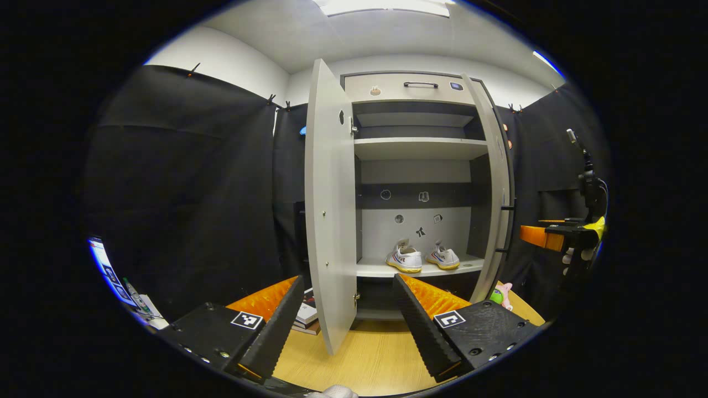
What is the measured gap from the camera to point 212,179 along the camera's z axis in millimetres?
669

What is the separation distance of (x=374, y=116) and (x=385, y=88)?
5.94 inches

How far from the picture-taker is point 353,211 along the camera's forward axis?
1.558ft

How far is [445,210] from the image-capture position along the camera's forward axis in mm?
697

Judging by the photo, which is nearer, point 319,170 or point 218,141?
point 319,170

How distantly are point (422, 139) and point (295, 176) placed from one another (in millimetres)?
808

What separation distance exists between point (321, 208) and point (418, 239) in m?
0.586

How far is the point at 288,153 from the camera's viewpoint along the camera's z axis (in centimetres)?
103.6

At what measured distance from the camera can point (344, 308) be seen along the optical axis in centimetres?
38.2

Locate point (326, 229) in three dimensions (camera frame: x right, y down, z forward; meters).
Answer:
(-0.046, 0.052, 0.295)

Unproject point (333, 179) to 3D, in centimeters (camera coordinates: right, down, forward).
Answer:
(-3.6, -4.9, 32.9)

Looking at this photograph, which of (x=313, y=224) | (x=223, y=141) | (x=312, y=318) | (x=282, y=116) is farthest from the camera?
(x=282, y=116)

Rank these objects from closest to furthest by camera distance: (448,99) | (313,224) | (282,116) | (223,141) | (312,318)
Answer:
1. (313,224)
2. (448,99)
3. (312,318)
4. (223,141)
5. (282,116)

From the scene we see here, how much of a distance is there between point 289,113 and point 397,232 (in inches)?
44.10

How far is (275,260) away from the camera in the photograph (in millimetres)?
1013

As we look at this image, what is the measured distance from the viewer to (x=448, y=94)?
40.9cm

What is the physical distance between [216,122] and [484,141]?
3.833 ft

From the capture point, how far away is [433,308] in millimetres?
86

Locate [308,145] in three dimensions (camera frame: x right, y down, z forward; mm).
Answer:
(-66, -96, 244)

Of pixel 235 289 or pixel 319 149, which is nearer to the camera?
pixel 319 149

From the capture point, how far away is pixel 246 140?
0.826m

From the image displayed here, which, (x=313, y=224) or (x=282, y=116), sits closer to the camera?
(x=313, y=224)

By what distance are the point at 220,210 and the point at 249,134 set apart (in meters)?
0.516
